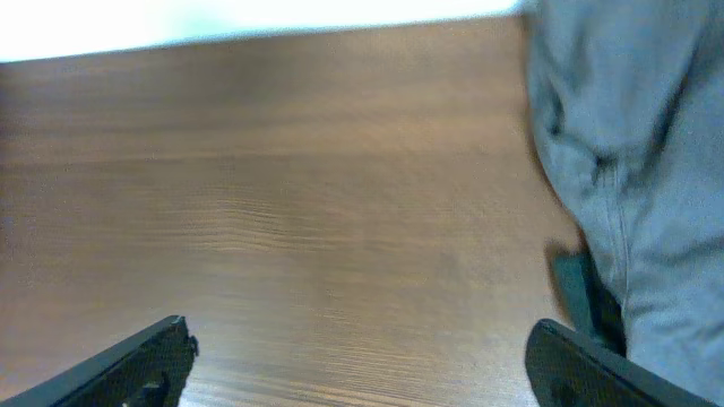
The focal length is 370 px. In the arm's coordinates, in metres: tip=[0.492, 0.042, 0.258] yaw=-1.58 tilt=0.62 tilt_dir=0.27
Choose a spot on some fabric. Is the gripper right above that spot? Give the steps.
Fabric: at (627, 61)
Spot straight below the gripper: (415, 283)
Error right in the picture ≈ 0.179 m
Error up in the picture ≈ 0.182 m
Picture right, in the arm's axes = (cos(yaw), sin(yaw)) = (cos(-1.58), sin(-1.58)) = (-0.009, -1.000)
Picture up, in the arm's axes = (-sin(yaw), cos(yaw)) = (1.000, -0.009)
Move = error right × picture right + error up × picture up = 0.179 × (-0.009, -1.000) + 0.182 × (1.000, -0.009) = (0.180, -0.181) m
New position = tip + move = (0.492, 0.042) + (0.180, -0.181) = (0.672, -0.139) m
Length of the move = √(0.180² + (-0.181)²) = 0.255 m
Lined up (within 0.02 m)? 0.255 ≥ 0.02, so no
